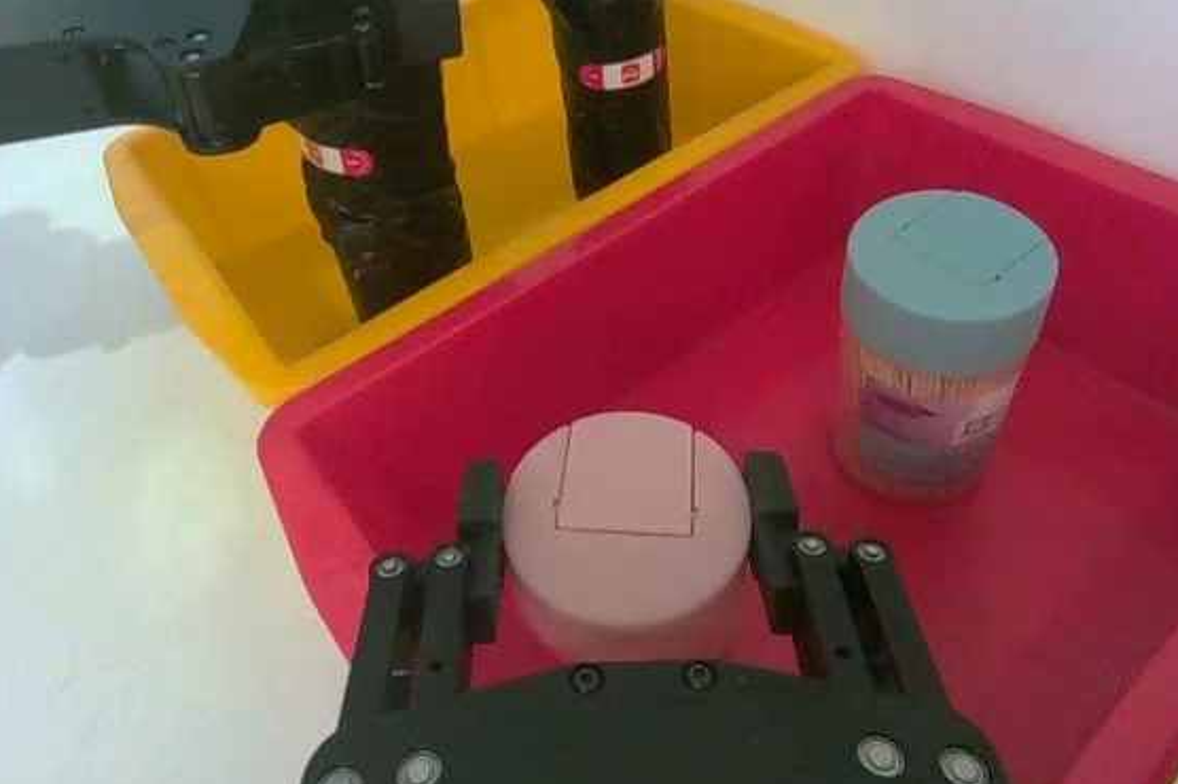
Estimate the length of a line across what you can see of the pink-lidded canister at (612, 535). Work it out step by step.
Real size ≈ 4.7 cm
Opposite edges: (503, 535), (751, 535)
Size in pixels = 751 − 503 = 248 px
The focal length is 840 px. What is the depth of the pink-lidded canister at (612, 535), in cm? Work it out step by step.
Depth = focal length × real size ÷ size in pixels = 840 × 4.7 ÷ 248 = 15.9 cm
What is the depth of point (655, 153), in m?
0.33
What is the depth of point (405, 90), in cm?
24.7
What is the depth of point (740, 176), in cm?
27.1
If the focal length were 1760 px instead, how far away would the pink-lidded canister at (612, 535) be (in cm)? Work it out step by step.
Depth = focal length × real size ÷ size in pixels = 1760 × 4.7 ÷ 248 = 33.4 cm
